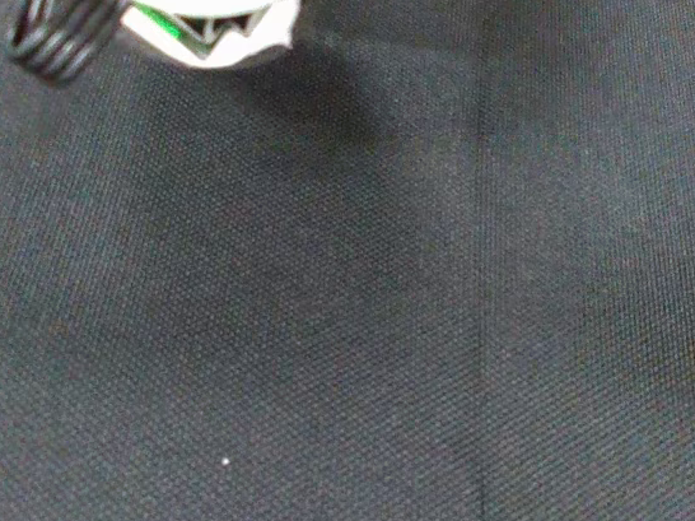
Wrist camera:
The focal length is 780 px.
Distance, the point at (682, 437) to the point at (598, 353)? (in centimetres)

1.6 cm

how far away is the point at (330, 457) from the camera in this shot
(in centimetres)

10.0 cm

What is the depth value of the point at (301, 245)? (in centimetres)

11.4 cm

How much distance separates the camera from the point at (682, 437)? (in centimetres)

10.8 cm

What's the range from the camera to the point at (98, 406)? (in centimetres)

9.9 cm

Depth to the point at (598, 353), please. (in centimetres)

11.3 cm

